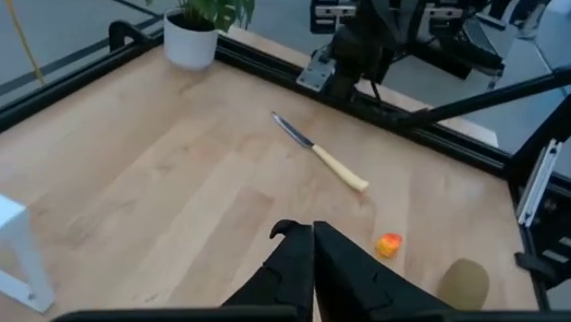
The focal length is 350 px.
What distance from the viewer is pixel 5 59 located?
6.193ft

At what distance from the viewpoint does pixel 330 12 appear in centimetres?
42.5

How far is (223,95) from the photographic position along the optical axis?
2.050ft

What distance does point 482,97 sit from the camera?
0.606 m

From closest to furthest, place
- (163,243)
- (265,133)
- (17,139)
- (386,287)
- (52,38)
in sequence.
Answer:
(386,287), (163,243), (17,139), (265,133), (52,38)

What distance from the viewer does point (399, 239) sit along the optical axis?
454 mm

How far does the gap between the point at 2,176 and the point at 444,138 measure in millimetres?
701

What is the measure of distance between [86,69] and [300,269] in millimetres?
599

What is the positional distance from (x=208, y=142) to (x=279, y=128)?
5.17 inches

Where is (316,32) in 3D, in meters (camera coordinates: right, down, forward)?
(0.038, -0.161, 0.446)

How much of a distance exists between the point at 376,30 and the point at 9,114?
463 mm

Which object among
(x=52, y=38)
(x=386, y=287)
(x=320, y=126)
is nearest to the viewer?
(x=386, y=287)

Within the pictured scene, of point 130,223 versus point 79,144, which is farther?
point 79,144

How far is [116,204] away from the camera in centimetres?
40.4

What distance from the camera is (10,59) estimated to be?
189.6cm

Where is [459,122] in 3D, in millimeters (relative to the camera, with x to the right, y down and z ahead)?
(381, -83, 783)

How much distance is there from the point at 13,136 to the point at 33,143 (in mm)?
26

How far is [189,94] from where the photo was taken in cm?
60.1

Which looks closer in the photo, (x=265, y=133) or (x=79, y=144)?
(x=79, y=144)

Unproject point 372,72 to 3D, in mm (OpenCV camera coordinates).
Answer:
(160, -164, 663)

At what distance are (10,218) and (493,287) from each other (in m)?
0.527

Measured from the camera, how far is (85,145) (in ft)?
1.499

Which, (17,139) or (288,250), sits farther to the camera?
(17,139)
